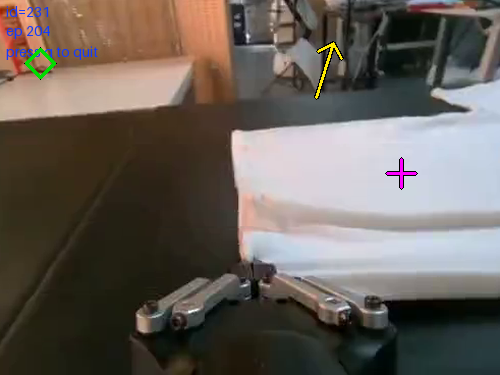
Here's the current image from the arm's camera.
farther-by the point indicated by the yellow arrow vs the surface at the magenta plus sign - 10 feet.
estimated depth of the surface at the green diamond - 4 feet.
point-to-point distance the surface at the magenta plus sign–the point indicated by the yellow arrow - 11 feet.
